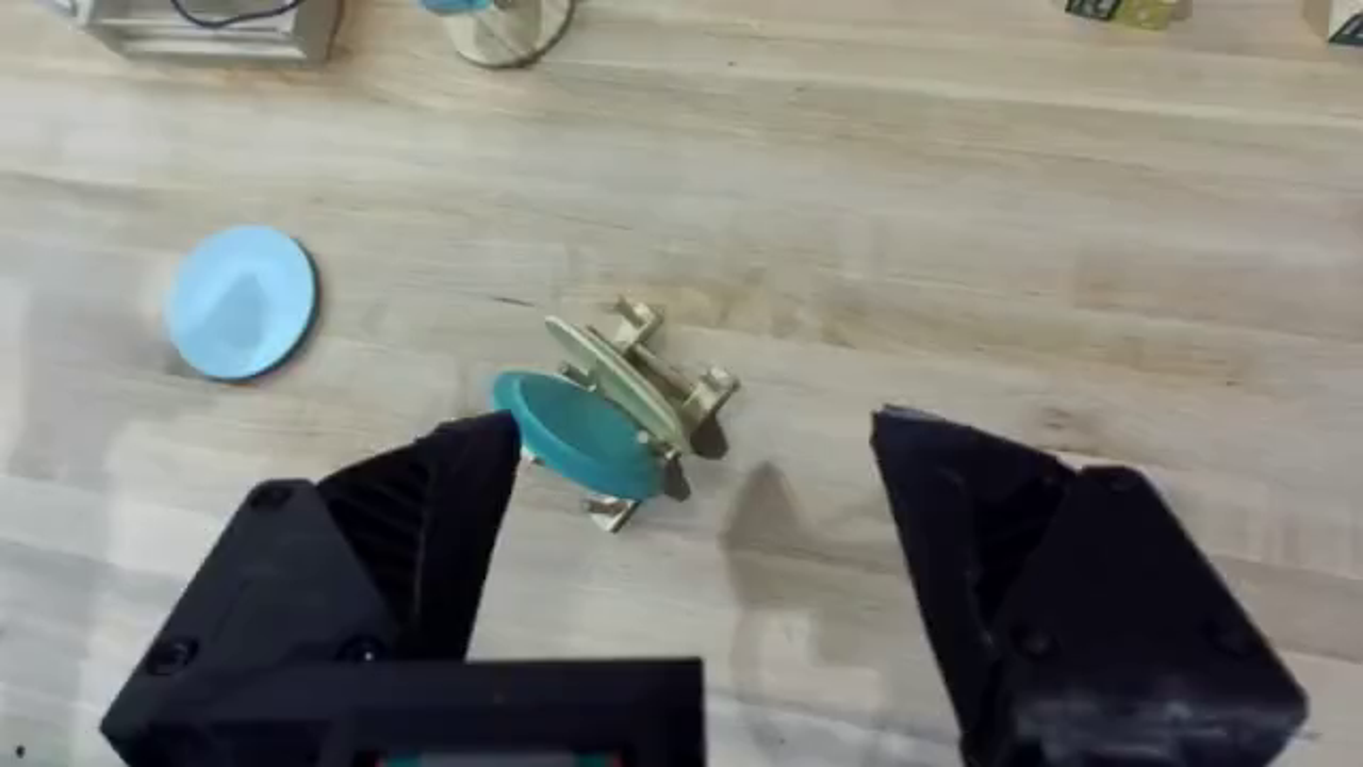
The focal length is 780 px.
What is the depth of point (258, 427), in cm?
55.3
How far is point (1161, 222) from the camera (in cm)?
48.8
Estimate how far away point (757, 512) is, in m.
0.49
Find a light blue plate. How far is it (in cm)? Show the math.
Location: (243, 297)
Edges: (184, 359), (297, 246)
Size in pixels = √((297 − 184)² + (359 − 246)²) = 160 px
Physical size ≈ 11.6 cm
Distance = focal length × physical size ÷ size in pixels = 780 × 11.6 ÷ 160 = 56.5 cm
